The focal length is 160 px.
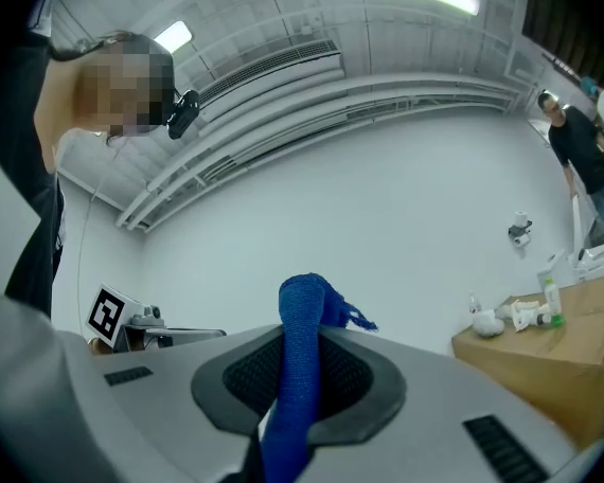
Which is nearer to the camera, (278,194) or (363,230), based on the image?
(363,230)

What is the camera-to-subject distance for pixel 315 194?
4.194ft

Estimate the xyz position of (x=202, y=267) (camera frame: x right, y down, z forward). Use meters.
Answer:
(-0.927, 0.237, 1.348)

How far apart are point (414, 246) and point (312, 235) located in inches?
27.69

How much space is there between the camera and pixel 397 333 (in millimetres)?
748

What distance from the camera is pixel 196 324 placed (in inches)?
44.97

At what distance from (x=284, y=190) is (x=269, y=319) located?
3.487 feet

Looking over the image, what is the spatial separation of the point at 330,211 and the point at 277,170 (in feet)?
2.496

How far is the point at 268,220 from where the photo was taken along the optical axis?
4.306 ft

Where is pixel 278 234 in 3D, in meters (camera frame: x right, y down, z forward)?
(-0.186, -0.054, 1.233)

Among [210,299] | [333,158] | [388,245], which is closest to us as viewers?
[388,245]

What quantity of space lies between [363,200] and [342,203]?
0.161 meters

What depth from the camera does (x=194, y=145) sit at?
1204 millimetres

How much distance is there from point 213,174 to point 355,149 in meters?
1.504

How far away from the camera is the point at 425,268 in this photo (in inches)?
32.75

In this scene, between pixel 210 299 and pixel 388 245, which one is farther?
pixel 210 299

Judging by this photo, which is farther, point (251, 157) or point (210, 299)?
point (251, 157)

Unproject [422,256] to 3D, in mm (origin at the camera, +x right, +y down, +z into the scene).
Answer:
(762, 92, 864)

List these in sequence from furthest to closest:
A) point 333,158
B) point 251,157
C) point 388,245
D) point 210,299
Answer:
point 251,157 → point 333,158 → point 210,299 → point 388,245

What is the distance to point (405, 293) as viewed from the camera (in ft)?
2.683

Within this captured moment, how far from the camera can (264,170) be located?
5.212 feet

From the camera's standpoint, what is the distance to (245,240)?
1.304 m

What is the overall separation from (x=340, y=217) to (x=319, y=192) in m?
0.305
